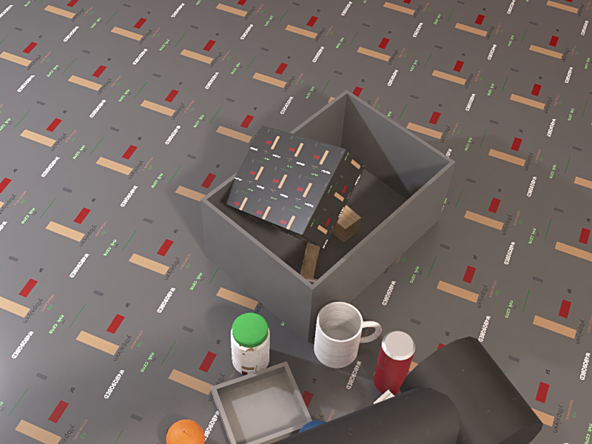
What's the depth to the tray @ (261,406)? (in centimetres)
approx. 138 centimetres
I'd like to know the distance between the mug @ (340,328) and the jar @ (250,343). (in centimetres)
approx. 20 centimetres
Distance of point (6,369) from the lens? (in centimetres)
approx. 140 centimetres
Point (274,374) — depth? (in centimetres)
approx. 141 centimetres
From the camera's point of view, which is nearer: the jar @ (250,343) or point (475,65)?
the jar @ (250,343)
